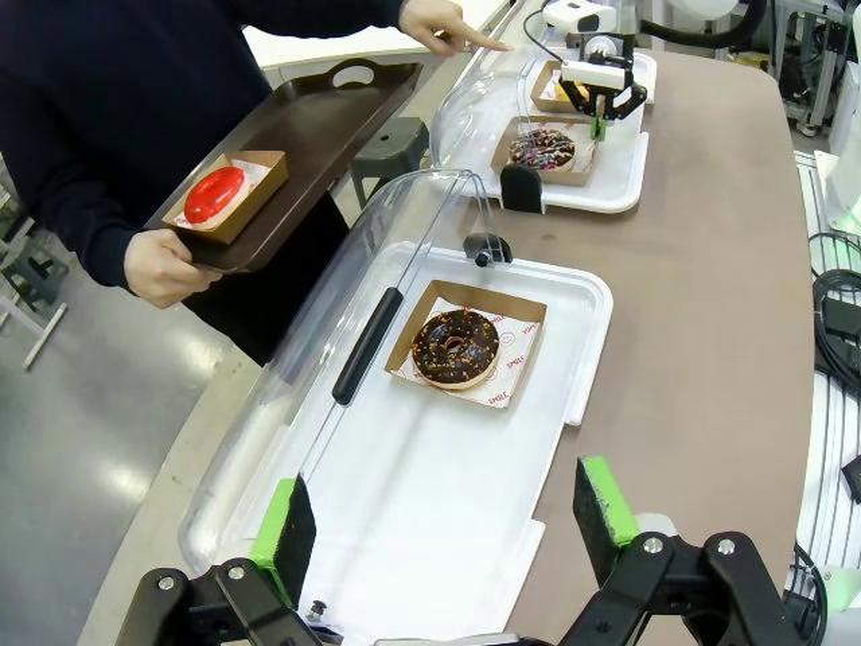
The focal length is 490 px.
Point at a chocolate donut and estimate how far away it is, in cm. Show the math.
Pixel: (455, 349)
Edges: (412, 349), (498, 349)
Apparent size = 498 − 412 = 86 px
Real size ≈ 9.2 cm
Distance from the camera = focal length × real size / apparent size = 490 × 9.2 / 86 = 52.4 cm
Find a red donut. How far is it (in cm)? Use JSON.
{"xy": [219, 187], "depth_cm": 50.9}
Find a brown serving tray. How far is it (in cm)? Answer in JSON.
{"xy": [315, 120], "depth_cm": 61.3}
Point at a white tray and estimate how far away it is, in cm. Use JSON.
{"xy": [425, 478], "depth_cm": 46.8}
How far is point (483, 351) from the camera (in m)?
0.505
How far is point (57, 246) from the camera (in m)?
2.882
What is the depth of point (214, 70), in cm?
58.0
